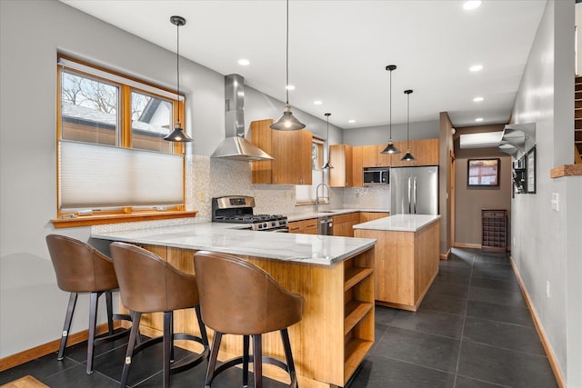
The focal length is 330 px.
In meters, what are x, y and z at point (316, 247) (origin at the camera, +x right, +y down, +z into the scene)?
(0.17, 0.34, 2.10)

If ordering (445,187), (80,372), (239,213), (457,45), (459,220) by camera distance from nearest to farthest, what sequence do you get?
1. (80,372)
2. (457,45)
3. (239,213)
4. (445,187)
5. (459,220)

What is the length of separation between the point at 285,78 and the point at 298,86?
396 millimetres

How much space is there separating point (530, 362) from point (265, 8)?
3.53 metres

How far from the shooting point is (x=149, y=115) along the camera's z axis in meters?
3.62

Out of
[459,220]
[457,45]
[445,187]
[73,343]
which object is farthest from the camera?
[459,220]

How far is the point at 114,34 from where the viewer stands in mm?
3117

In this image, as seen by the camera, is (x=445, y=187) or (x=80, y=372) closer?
(x=80, y=372)

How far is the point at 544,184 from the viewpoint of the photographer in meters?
2.78

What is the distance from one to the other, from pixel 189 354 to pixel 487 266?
5.15 metres

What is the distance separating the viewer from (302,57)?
386cm

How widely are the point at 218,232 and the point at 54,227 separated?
132 cm

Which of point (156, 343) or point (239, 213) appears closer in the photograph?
point (156, 343)

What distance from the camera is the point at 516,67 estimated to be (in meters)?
4.18

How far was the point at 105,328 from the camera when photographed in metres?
3.05

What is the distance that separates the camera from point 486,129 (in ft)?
24.4

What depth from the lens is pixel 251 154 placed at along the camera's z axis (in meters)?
4.05

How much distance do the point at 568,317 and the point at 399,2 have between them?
2609 mm

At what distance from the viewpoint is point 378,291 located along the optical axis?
3717 mm

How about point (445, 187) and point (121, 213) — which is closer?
point (121, 213)

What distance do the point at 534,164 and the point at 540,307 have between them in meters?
1.34

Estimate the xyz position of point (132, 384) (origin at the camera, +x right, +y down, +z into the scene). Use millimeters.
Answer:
(-1050, 1264, 2176)

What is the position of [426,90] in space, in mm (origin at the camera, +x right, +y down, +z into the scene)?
(2094, -1597, 5062)
